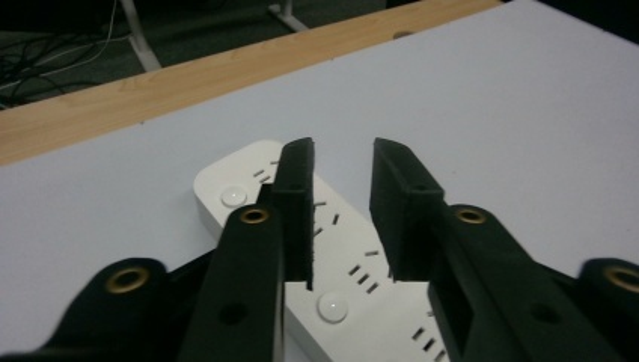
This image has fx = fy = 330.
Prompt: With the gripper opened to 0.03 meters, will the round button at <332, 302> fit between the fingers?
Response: Yes

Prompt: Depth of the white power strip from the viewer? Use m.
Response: 0.16

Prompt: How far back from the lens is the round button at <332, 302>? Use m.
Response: 0.16

